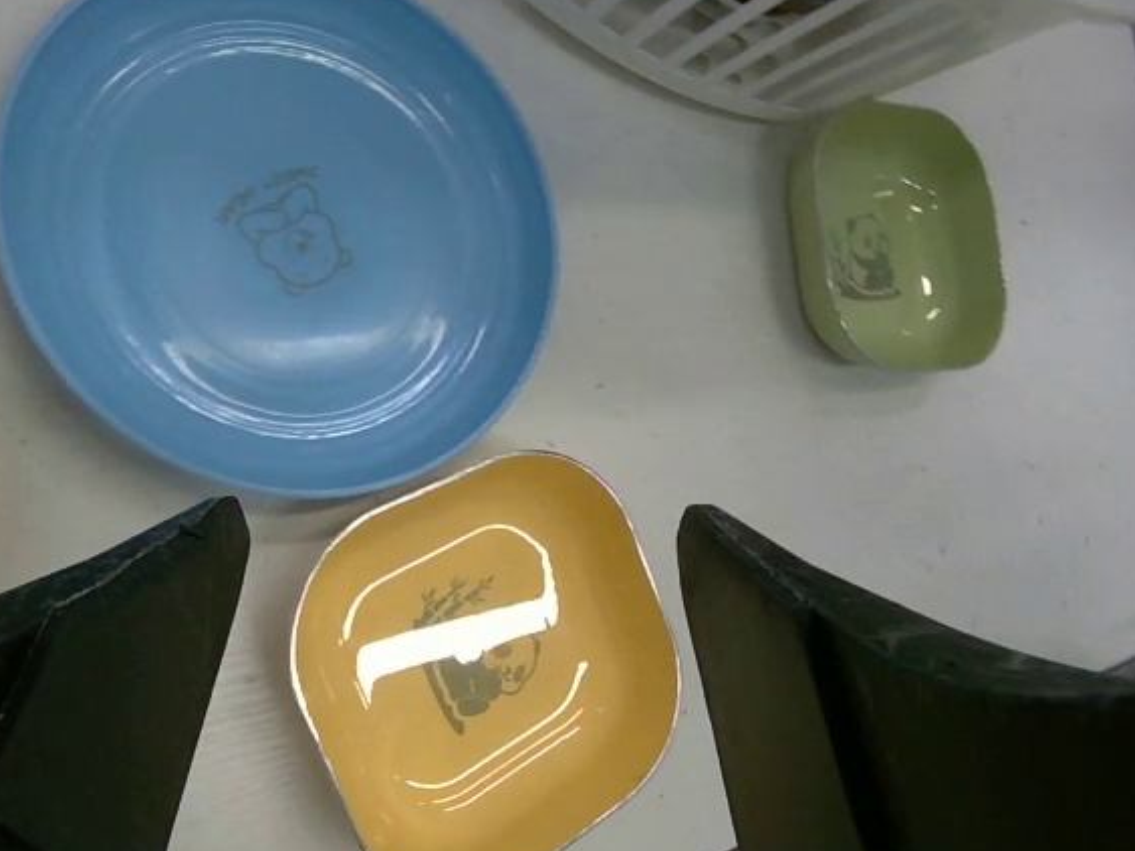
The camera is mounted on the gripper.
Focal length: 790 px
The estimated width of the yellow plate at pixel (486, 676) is 6 in.
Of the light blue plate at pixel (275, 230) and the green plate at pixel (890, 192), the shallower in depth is the light blue plate.
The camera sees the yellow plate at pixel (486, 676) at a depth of 13 in.
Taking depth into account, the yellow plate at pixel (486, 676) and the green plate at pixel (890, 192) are 14 in apart.
